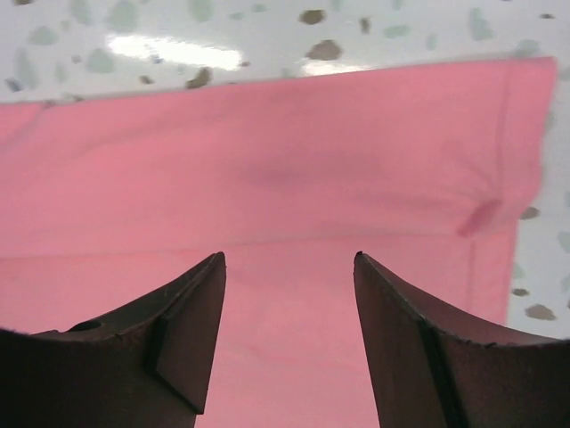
> Give me the direct distance from the spot at (x=138, y=92) to the spot at (x=227, y=382). (in centimetres)
24.3 cm
> How far does the spot at (x=308, y=170) lie from the point of view of this shot? (in centimetres)
23.6 cm
> The spot at (x=441, y=207) is how far from the camera? (in centimetres)
23.2 cm
> i need the depth for the spot at (x=503, y=185)
(in centimetres)
22.3 cm
> Give me the range from the camera to the spot at (x=495, y=156). (in centimetres)
21.8 cm
> Identify whichever of the spot at (x=138, y=92) and the spot at (x=227, y=382) lies farther from the camera.
the spot at (x=227, y=382)
> Find the distance between the spot at (x=328, y=386) and the camera. (in centimetres)
29.1 cm
